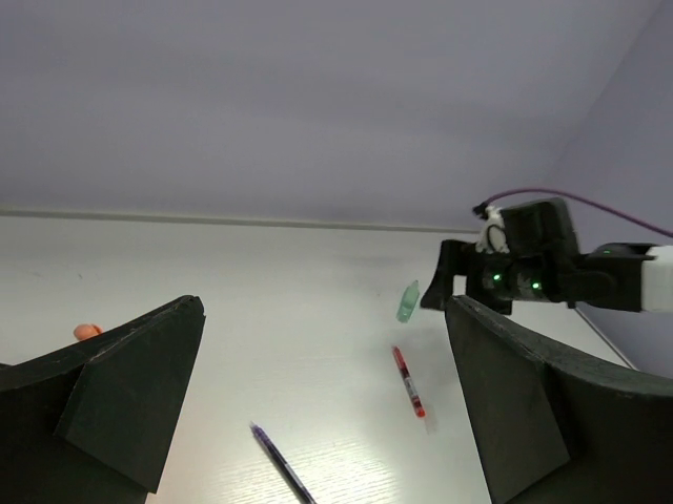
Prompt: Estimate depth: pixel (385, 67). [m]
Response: Around 0.703 meters.

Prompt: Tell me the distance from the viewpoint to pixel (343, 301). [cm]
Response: About 68.4 centimeters from the camera.

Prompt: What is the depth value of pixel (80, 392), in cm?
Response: It's roughly 8.1 centimeters from the lens.

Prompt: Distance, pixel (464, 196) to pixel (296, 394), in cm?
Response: 63.7 centimeters or so.

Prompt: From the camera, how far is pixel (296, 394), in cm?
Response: That's 52.5 centimeters.

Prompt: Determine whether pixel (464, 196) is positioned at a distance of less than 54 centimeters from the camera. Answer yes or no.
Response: no

